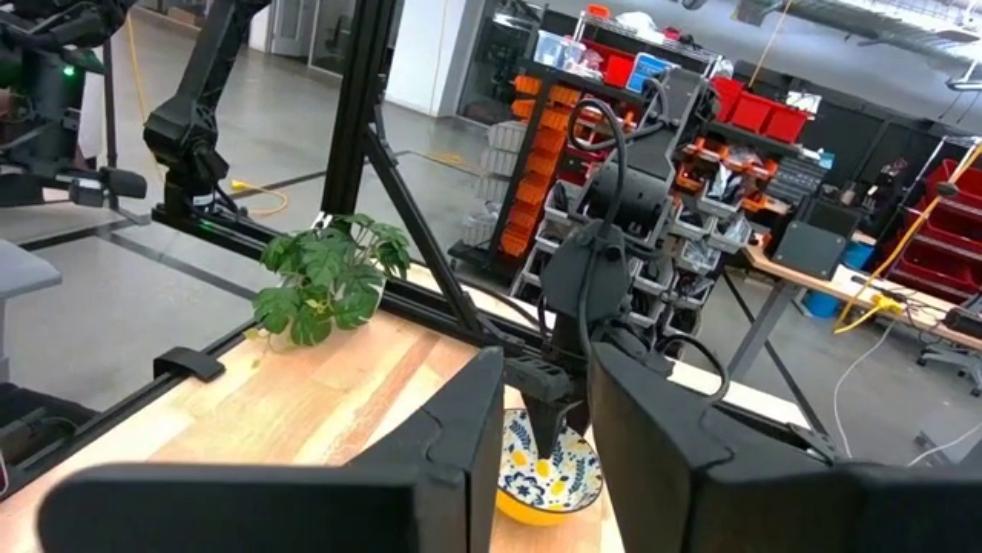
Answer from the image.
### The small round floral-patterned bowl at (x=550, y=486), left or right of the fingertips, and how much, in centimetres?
Right: 4 cm.

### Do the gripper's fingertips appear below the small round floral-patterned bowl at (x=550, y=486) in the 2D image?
No.

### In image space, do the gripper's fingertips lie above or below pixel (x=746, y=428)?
Above.

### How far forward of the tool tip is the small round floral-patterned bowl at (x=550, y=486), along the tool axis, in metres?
0.26 m.

